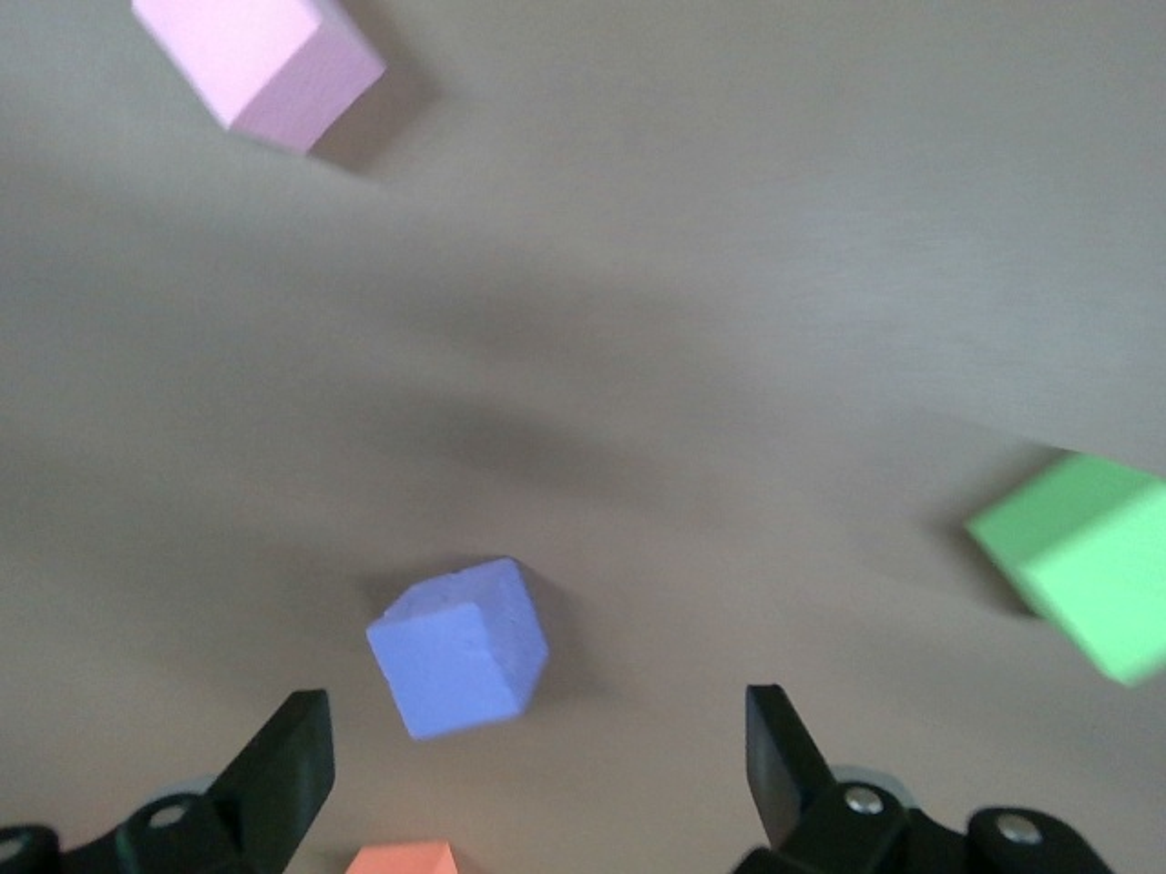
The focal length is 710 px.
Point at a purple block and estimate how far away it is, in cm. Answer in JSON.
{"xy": [460, 649], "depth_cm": 31.9}
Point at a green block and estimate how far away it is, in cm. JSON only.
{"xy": [1079, 561], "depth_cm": 27.1}
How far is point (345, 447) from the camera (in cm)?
37.5
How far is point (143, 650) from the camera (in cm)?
42.6
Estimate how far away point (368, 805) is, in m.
0.42
